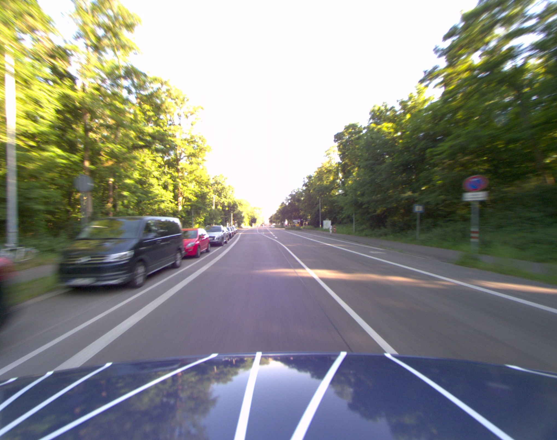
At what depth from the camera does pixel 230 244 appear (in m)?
21.6

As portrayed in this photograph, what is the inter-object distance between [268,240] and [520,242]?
17316 millimetres

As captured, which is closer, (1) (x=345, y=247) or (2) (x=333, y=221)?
(1) (x=345, y=247)

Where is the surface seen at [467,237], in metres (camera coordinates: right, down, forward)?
(11.25, 1.06, 16.02)

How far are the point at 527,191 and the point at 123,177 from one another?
26418mm

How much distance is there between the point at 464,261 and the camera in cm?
1053

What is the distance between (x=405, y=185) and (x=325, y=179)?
4647cm

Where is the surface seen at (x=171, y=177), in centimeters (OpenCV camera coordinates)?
(-1510, -592, 3410)

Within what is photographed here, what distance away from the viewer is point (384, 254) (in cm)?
1523

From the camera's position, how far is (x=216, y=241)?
59.0ft

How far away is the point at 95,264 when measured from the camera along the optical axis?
5335mm

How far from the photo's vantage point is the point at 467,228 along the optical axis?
16.6 metres

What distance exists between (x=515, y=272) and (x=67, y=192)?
27.2 meters

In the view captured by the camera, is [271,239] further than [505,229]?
Yes

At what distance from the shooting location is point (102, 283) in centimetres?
527

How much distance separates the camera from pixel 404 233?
2500cm

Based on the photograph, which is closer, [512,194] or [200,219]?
[512,194]

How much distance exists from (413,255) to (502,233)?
4987 mm

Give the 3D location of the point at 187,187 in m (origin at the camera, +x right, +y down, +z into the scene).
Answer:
(-12.82, -4.48, 34.00)

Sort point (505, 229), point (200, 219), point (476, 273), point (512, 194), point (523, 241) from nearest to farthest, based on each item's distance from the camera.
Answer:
point (476, 273)
point (523, 241)
point (505, 229)
point (512, 194)
point (200, 219)

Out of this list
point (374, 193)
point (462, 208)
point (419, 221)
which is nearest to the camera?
point (462, 208)

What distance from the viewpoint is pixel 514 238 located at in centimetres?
1310

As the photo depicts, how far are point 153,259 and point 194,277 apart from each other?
1.56 m
